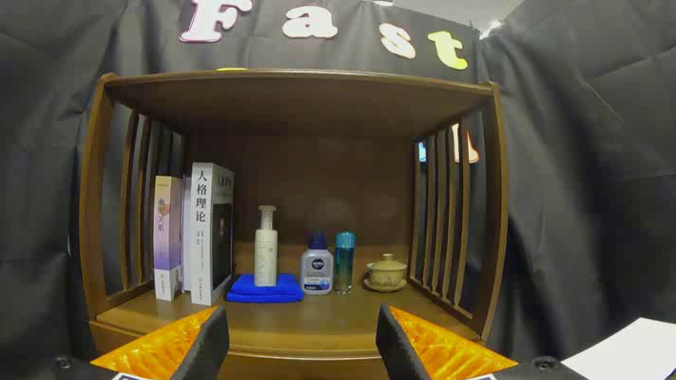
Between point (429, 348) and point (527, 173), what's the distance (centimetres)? 128.1
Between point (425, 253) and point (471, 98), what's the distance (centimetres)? 34.9
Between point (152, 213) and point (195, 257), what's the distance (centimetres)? 12.1
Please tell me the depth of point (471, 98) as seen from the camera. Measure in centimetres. 41.4
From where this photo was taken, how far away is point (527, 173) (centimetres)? 113.0
